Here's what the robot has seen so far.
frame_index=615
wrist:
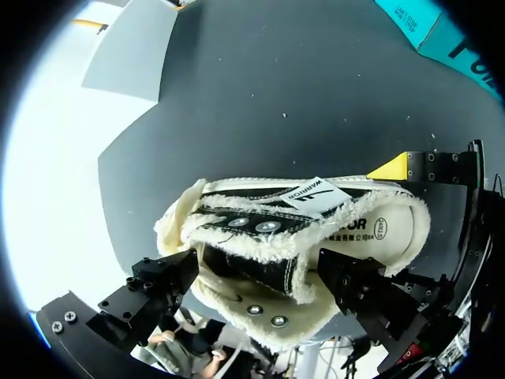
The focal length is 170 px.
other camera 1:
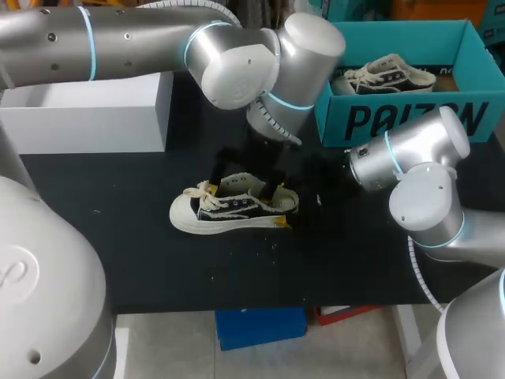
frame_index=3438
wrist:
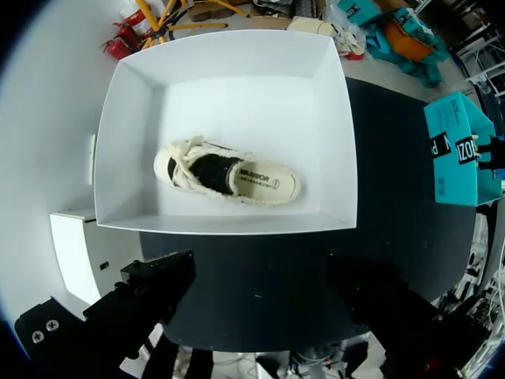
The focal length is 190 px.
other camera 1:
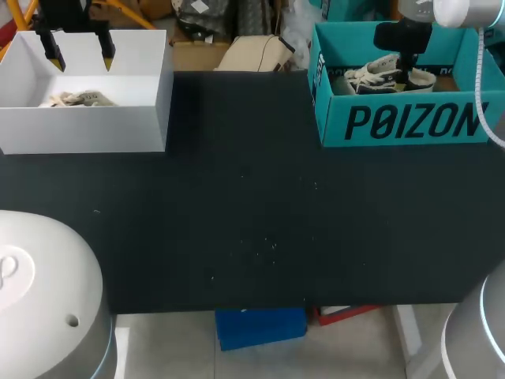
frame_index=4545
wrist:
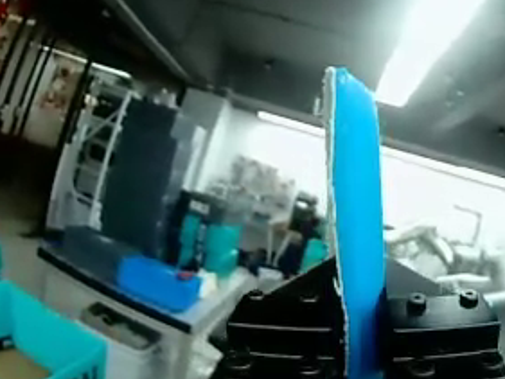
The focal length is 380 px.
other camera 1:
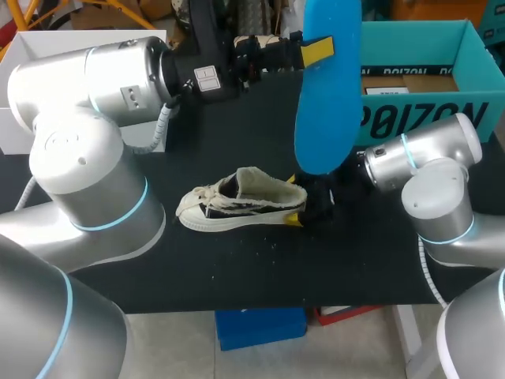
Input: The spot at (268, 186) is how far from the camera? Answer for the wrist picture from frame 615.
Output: Approx. 0.151 m
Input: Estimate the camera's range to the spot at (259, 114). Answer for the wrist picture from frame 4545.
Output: Approx. 4.762 m
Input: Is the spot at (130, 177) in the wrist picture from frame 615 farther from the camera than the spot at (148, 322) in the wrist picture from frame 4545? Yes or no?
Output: No
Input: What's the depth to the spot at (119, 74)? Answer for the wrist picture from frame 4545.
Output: Approx. 4.530 m
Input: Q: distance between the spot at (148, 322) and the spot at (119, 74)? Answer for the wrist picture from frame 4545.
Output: Approx. 3.897 m
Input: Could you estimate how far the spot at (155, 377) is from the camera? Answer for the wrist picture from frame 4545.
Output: Approx. 1.616 m
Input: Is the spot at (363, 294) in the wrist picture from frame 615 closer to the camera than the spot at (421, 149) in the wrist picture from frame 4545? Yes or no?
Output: Yes
